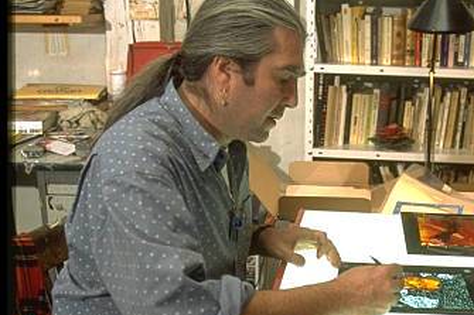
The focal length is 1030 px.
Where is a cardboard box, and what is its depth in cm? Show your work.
Pixel: (314, 187)
Endpoints: (251, 181), (386, 192)
Apparent size = sqrt((386 - 251)^2 + (192 - 181)^2) = 135 px
True size: about 37.0 cm
Distance from the camera = focal length * true size / apparent size = 1030 * 37.0 / 135 = 282.3 cm
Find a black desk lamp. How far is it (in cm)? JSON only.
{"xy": [437, 23], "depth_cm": 255.4}
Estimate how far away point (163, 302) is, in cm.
149.7
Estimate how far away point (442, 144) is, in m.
3.313
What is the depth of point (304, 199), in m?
2.687
